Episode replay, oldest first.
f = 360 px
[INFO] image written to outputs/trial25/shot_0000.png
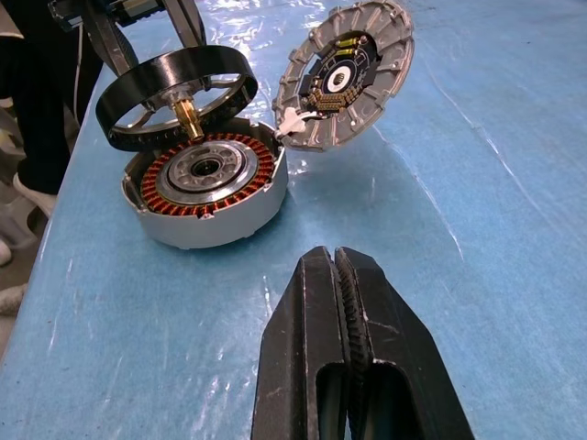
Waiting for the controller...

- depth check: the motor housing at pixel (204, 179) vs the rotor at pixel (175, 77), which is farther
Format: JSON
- {"value": "motor housing"}
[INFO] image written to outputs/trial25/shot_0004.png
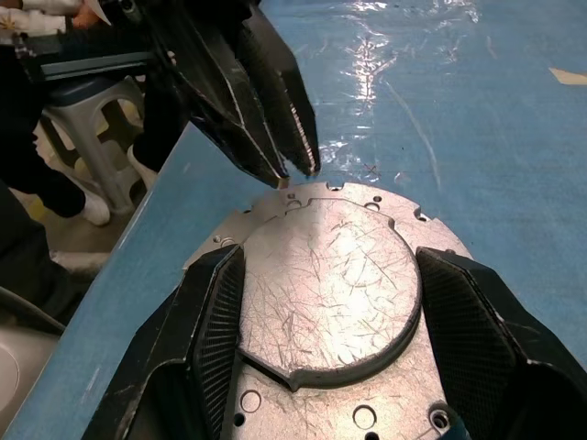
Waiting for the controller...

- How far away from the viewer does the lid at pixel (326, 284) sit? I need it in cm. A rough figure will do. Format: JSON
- {"value_cm": 10}
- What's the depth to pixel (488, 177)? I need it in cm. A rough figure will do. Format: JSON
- {"value_cm": 19}
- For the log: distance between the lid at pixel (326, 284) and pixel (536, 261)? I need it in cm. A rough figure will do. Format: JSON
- {"value_cm": 11}
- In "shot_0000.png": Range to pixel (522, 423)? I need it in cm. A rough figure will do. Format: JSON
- {"value_cm": 14}
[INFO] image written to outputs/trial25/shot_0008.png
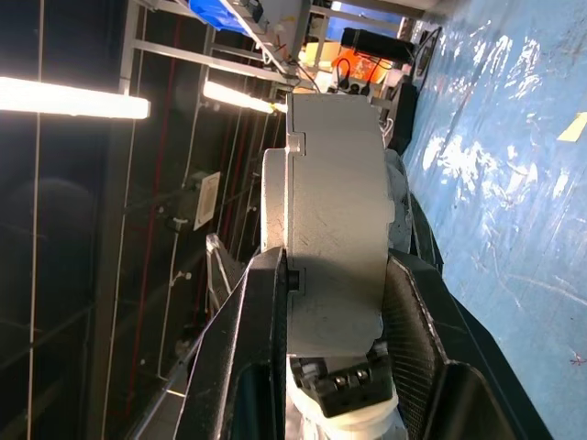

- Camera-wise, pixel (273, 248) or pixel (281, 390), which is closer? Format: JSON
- {"value": "pixel (281, 390)"}
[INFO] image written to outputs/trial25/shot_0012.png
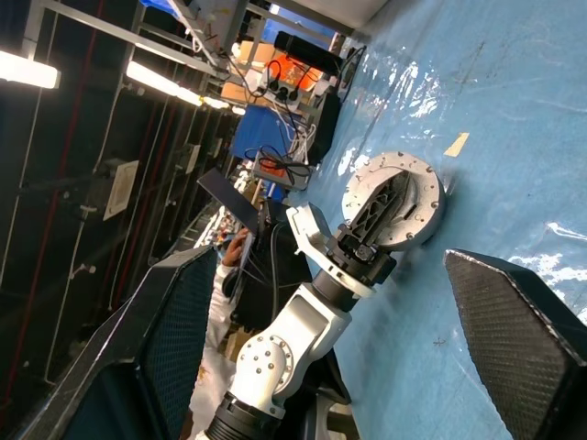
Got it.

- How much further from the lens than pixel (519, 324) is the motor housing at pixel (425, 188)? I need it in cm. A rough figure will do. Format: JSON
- {"value_cm": 23}
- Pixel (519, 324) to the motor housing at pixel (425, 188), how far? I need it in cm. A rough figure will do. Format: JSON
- {"value_cm": 24}
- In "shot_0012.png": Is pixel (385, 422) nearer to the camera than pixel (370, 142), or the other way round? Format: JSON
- {"value": "pixel (385, 422)"}
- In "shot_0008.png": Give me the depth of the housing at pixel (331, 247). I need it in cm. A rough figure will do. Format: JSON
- {"value_cm": 9}
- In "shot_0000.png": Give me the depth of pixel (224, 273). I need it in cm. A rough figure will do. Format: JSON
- {"value_cm": 20}
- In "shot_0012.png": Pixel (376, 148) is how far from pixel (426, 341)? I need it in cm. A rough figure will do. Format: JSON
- {"value_cm": 34}
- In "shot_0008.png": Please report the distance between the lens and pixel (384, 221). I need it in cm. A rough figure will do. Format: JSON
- {"value_cm": 9}
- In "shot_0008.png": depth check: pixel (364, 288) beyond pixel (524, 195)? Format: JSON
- {"value": false}
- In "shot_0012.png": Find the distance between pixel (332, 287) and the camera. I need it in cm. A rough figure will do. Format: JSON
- {"value_cm": 32}
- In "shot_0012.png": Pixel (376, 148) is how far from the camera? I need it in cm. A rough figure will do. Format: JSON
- {"value_cm": 55}
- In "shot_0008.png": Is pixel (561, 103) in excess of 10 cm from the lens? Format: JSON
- {"value": true}
